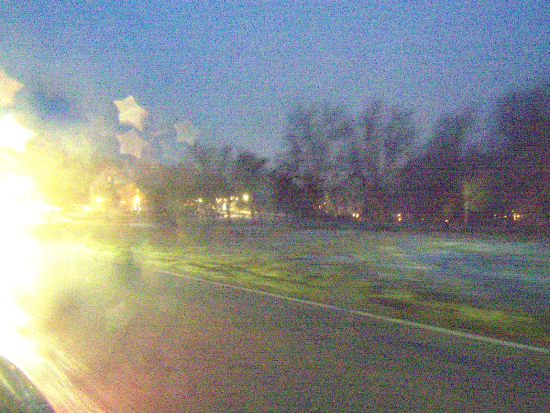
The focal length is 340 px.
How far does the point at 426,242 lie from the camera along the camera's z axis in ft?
37.2

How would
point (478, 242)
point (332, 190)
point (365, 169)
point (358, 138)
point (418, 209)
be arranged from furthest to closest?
point (418, 209)
point (358, 138)
point (332, 190)
point (365, 169)
point (478, 242)

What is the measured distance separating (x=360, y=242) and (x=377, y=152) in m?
14.4

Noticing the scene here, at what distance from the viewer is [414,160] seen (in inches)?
1024

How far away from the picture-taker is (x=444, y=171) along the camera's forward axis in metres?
24.1

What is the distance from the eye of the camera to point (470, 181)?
967 inches

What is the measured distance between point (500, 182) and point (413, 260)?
34.0 meters

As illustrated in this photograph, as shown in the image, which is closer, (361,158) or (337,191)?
(361,158)

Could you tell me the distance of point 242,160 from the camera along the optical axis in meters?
36.8

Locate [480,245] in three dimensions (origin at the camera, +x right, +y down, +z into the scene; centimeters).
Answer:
(669, 124, 1094)

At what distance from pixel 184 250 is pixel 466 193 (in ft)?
69.0

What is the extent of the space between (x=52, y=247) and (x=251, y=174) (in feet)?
69.4

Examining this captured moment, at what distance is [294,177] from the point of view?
28345 mm

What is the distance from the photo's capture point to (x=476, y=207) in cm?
6583

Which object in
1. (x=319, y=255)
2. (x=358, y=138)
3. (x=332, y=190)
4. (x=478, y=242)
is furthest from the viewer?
(x=358, y=138)

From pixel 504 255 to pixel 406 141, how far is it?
18501 mm

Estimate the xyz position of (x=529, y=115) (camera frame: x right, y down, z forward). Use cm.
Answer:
(920, -321, 1203)

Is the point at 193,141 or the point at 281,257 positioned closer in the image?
the point at 281,257

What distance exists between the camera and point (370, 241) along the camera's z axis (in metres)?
12.0

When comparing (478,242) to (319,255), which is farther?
(478,242)

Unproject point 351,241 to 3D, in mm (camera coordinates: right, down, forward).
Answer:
(2754, 1225, 12242)

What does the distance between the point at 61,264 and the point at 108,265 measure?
1.50 m

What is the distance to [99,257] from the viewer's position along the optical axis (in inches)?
481
